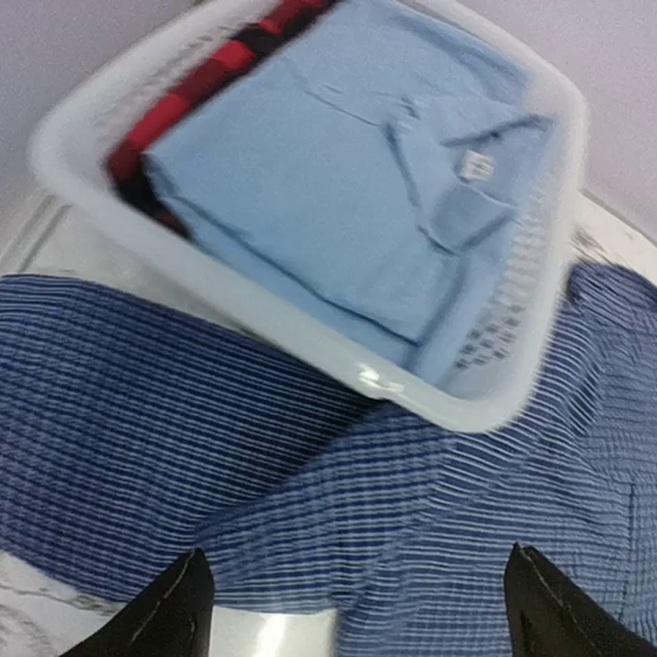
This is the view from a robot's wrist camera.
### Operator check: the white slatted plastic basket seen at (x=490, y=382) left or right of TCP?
right

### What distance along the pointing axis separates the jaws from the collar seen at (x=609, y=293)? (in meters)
0.305

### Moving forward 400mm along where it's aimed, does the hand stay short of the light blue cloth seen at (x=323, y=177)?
No.

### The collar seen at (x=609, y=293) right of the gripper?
Yes.

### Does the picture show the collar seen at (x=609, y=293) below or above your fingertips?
Above.

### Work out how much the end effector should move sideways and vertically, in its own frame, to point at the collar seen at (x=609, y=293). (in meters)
0.235 right / 0.035 down

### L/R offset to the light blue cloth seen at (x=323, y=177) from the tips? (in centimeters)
2.1 left

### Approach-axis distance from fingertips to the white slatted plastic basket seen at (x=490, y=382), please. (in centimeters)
11.4

